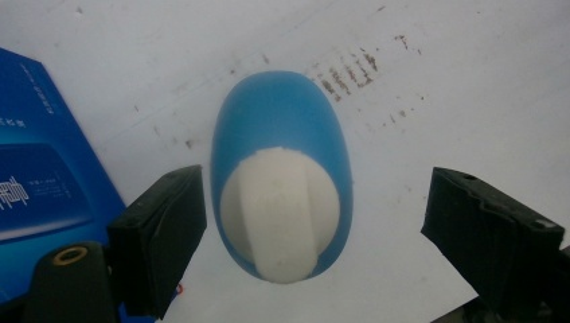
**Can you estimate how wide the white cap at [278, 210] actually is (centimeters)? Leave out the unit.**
3.2

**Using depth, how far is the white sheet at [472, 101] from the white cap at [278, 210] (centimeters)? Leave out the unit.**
26.8

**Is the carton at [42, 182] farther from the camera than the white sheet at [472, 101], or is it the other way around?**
white sheet

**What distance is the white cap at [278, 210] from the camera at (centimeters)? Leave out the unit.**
7.0

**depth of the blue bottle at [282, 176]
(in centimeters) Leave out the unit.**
7.4

